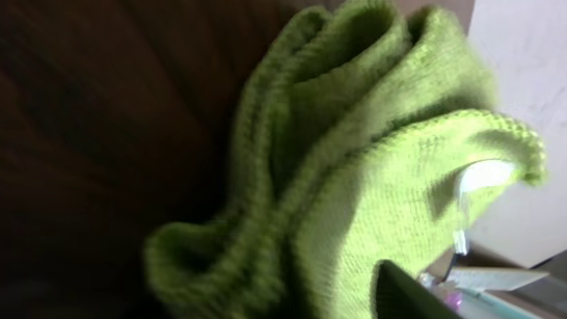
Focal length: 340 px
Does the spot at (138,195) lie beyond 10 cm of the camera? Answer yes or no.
No

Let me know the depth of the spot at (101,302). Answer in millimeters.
72 mm or so.

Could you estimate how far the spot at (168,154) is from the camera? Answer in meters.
Close to 0.074 m.

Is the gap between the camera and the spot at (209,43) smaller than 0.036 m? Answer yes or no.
No

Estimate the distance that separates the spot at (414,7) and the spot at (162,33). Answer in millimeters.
About 170 mm, straight-line.

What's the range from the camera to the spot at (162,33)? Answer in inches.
2.4 in from the camera.

